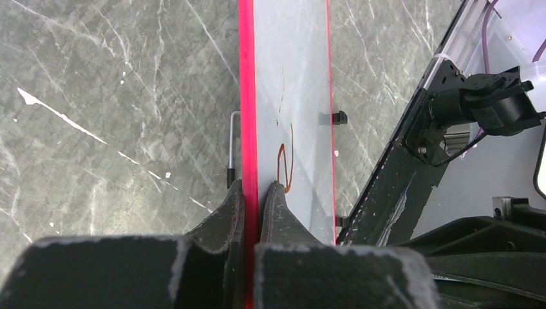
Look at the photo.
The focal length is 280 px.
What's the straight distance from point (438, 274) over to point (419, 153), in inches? 14.2
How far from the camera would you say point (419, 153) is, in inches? 18.8
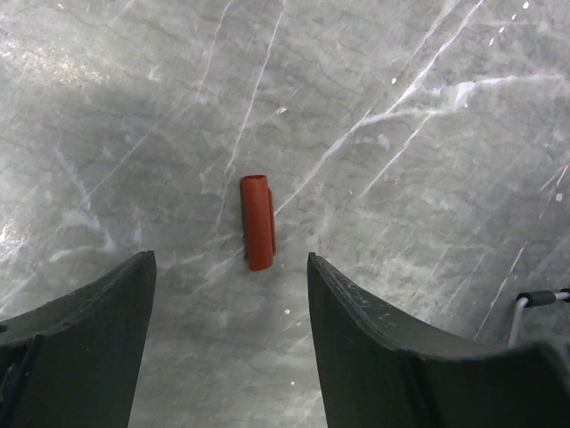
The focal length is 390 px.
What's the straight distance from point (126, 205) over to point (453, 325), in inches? 8.6
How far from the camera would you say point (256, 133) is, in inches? 6.6
